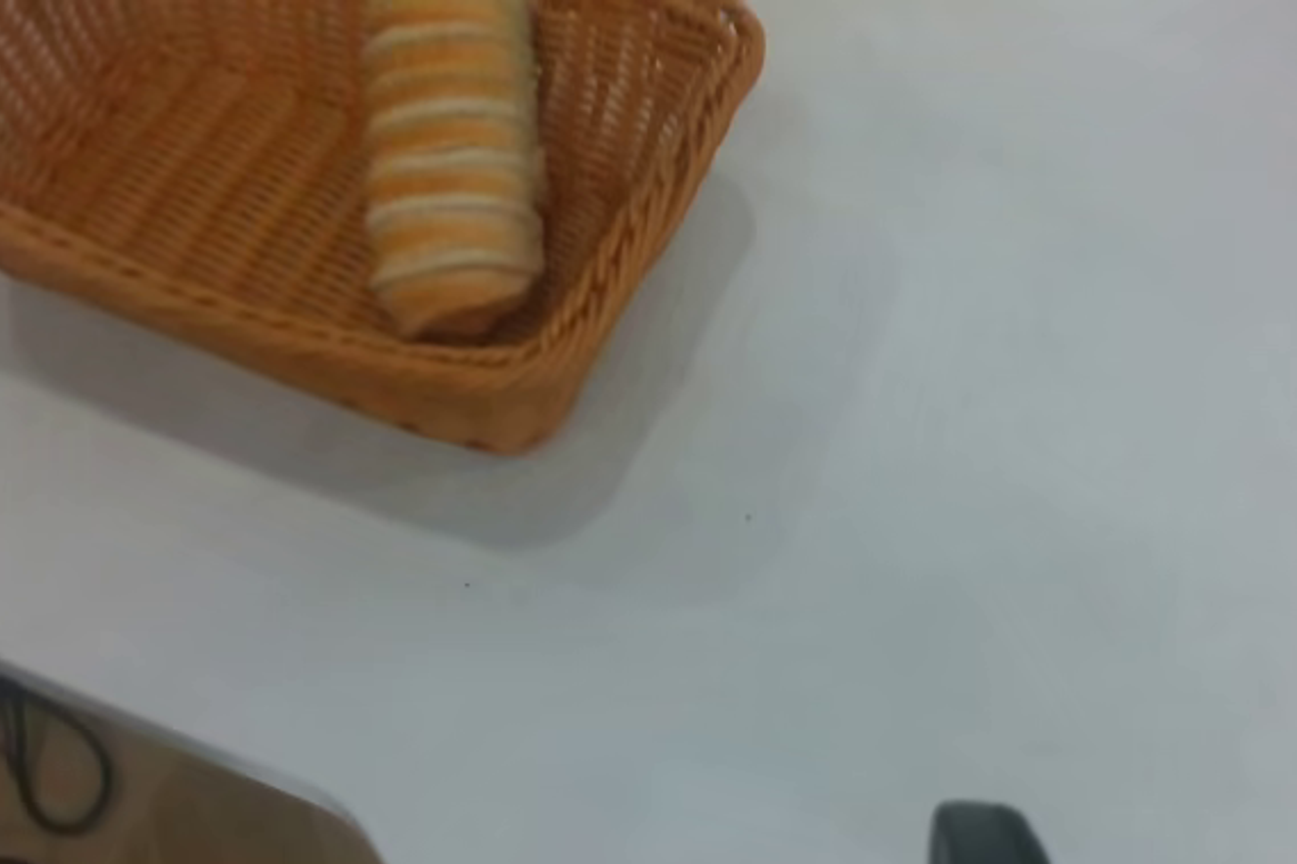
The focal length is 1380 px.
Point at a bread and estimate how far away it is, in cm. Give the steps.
Location: (445, 147)
Opposite edges: (367, 170), (542, 167)
Span in the image = √((542 − 367)² + (170 − 167)²) = 175 px
True span ≈ 6.2 cm
Distance from the camera = focal length × true span / span in the image = 1380 × 6.2 / 175 = 48.9 cm
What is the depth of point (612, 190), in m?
0.547
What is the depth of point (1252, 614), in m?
0.483
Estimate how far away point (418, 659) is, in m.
0.458
